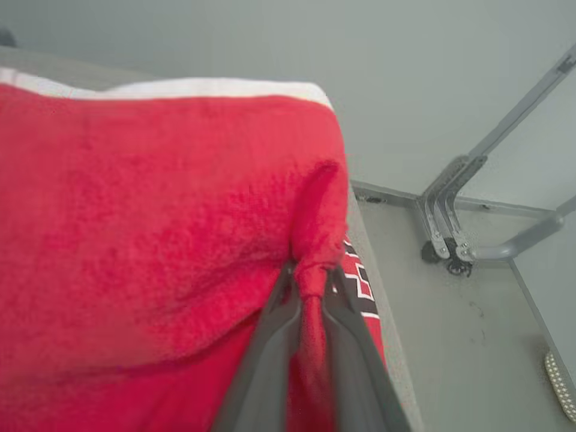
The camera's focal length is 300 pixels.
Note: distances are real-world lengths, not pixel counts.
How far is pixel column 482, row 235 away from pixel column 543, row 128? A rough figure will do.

34 cm

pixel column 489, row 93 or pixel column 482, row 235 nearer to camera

Pixel column 489, row 93

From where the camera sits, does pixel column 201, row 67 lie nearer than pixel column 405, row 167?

Yes

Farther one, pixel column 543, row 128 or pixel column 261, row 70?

Pixel column 543, row 128

